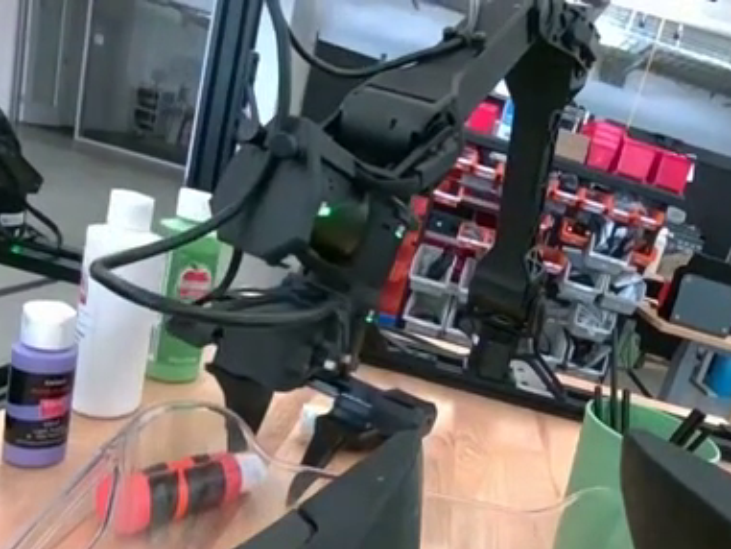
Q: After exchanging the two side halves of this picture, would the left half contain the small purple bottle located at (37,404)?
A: no
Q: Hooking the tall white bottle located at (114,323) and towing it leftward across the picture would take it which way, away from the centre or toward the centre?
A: away from the centre
